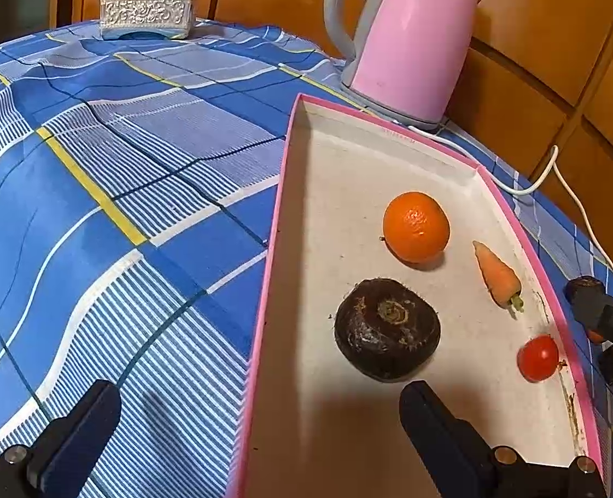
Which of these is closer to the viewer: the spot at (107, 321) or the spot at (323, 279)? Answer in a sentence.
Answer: The spot at (107, 321) is nearer.
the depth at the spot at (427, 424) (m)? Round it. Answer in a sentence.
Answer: The depth is 0.09 m.
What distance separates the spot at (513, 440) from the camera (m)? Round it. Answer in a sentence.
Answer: It's roughly 0.13 m from the lens.
